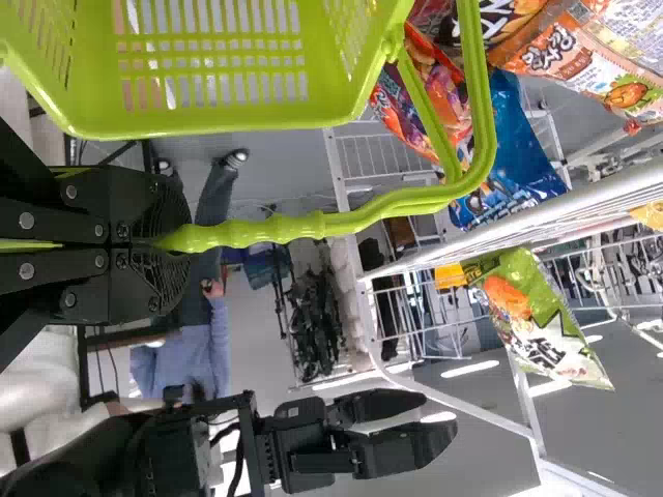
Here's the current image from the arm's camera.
### Give me the range from the camera to the basket @ <239, 124>. In m, please. Tell me briefly.
Roughly 0.298m from the viewpoint.

### Range to the spot at <230, 72> in m? Tell me briefly.
Its depth is about 0.318m.

